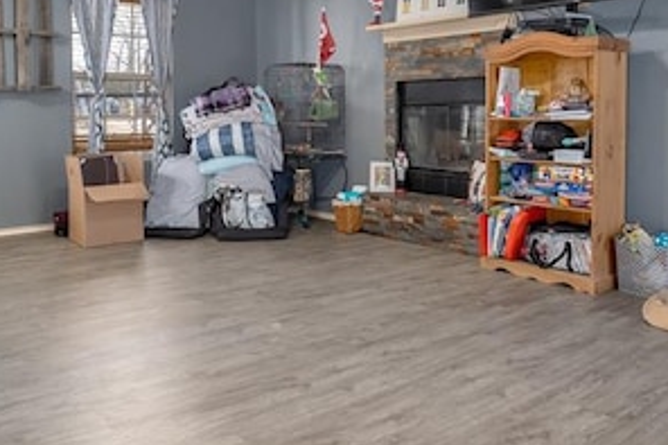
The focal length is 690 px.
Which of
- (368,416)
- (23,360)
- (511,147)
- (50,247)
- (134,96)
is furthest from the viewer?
(134,96)

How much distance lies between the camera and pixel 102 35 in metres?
5.85

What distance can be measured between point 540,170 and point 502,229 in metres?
0.43

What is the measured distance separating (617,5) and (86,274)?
3604 millimetres

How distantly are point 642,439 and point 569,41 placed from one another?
2.32m

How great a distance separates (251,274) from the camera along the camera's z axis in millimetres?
4268

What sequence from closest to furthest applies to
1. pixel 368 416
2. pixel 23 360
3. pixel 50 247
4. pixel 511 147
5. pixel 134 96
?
pixel 368 416, pixel 23 360, pixel 511 147, pixel 50 247, pixel 134 96

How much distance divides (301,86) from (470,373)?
13.3 feet

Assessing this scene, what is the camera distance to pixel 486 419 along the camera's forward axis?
227 centimetres

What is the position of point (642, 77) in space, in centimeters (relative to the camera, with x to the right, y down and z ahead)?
(179, -84, 391)

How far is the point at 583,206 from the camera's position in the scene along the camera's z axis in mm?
3837

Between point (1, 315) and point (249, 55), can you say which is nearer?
point (1, 315)

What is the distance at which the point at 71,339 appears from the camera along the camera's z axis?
309 cm

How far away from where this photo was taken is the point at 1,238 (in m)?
5.54

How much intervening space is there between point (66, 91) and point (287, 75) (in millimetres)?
1918

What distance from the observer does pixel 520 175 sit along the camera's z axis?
427 cm

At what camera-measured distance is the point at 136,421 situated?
2.29 m

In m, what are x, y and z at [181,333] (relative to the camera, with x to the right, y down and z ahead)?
(-0.68, 0.49, 3.15)

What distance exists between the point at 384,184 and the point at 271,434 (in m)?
3.64

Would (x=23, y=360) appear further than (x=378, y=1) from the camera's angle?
No

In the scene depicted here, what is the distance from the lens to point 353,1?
19.2 ft

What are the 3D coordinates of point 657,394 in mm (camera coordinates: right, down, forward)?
(1140, 597, 2454)

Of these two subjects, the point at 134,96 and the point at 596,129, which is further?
the point at 134,96
